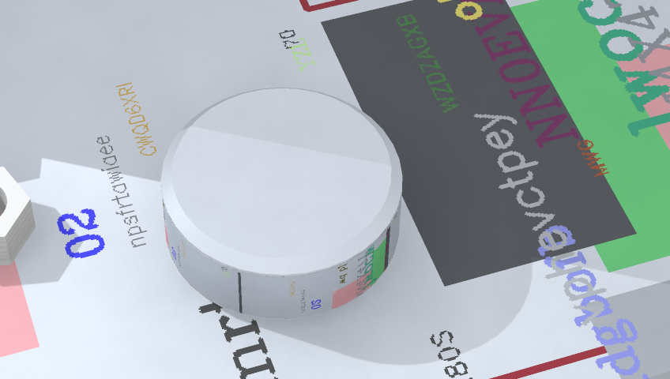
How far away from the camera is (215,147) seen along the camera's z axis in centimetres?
63.7

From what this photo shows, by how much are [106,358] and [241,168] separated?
0.081 meters

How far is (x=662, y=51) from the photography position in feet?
2.355

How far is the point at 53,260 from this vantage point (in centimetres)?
64.8

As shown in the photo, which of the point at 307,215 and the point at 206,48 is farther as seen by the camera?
the point at 206,48

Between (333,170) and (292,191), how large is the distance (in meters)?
0.017

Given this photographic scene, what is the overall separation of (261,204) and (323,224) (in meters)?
0.023

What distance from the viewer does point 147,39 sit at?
71.7cm

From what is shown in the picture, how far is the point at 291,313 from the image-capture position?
2.054 ft

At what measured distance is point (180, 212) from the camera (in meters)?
0.620

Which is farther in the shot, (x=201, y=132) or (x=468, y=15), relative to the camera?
(x=468, y=15)

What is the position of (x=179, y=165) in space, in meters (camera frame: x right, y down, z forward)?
(-0.054, -0.008, 0.632)

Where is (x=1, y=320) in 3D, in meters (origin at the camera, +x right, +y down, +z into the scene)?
(-0.117, 0.046, 0.632)

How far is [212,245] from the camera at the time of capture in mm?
612

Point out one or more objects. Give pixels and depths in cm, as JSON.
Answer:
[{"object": "can", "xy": [281, 203], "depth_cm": 62.2}]

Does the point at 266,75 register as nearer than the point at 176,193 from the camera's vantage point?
No

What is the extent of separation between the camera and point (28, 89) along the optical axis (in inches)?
27.54

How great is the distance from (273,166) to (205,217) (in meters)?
0.032
